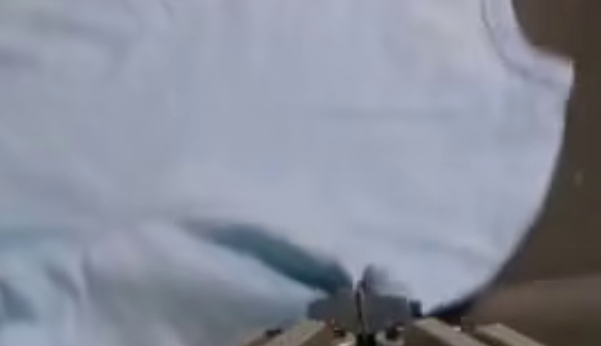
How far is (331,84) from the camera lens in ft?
1.277

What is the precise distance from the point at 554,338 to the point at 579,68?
173mm

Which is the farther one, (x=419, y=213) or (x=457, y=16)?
(x=457, y=16)

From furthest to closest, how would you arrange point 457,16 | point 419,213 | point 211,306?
point 457,16
point 419,213
point 211,306

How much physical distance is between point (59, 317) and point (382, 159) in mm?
154

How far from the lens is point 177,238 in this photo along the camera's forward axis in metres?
0.302

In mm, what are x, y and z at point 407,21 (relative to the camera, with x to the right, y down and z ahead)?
(62, -88, 425)

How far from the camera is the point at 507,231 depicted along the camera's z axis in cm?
30.8

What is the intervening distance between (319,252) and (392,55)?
151 mm

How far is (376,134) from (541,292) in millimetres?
112

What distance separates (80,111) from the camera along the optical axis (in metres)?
0.389

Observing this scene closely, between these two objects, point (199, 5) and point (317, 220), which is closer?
point (317, 220)

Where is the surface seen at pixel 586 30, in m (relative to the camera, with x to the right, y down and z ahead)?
(0.162, -0.081, 0.412)

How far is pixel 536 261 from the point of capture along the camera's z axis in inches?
11.76

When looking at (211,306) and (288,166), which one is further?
(288,166)

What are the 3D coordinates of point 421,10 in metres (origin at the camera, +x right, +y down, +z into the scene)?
(0.071, -0.096, 0.431)

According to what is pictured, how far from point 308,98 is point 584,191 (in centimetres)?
14.1

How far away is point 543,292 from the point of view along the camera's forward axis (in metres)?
0.287

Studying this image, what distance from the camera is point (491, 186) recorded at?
0.327 meters

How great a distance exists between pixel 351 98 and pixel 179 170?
0.094m

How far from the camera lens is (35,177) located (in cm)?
35.4

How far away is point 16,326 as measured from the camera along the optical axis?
285 mm

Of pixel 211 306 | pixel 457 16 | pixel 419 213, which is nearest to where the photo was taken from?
pixel 211 306
